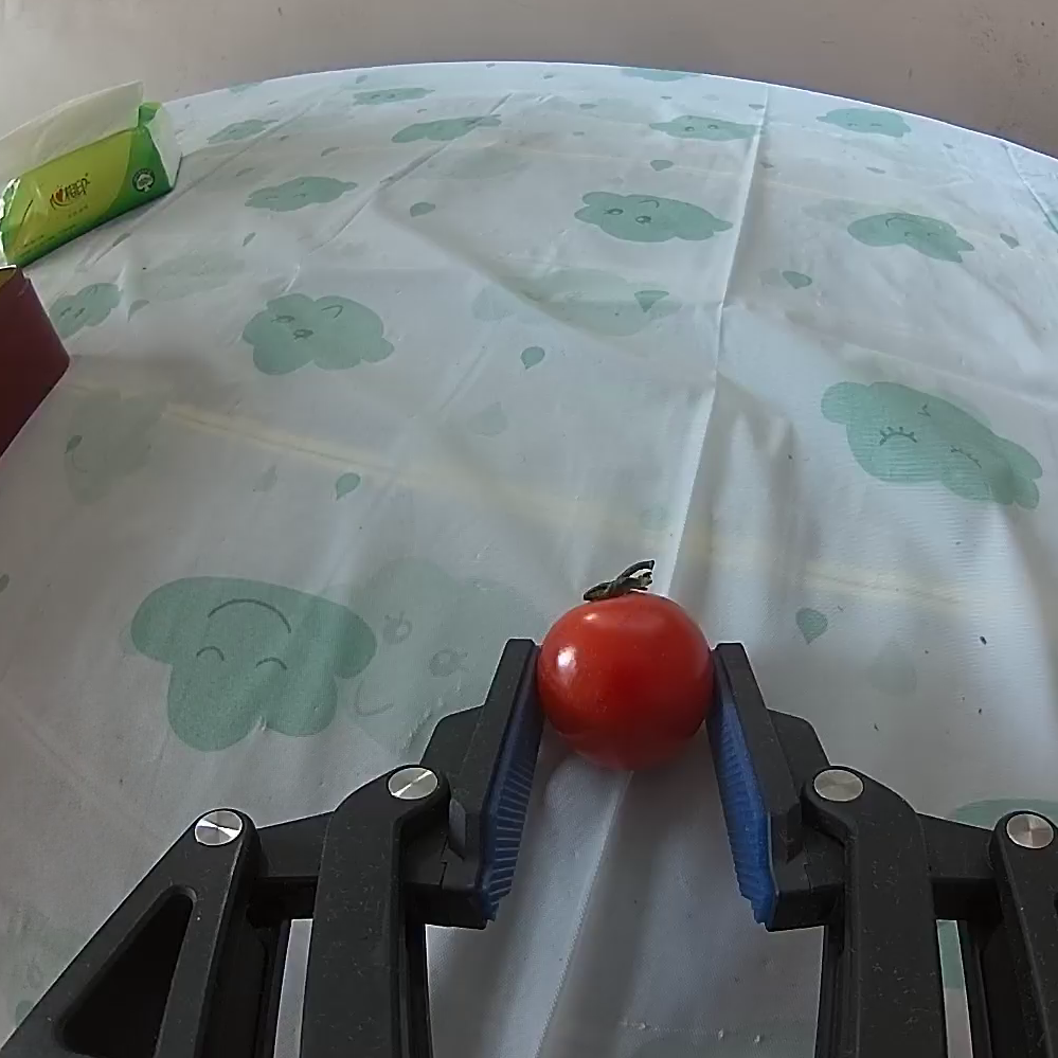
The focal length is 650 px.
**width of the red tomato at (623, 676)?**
3.0 centimetres

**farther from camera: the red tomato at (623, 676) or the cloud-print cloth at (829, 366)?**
the cloud-print cloth

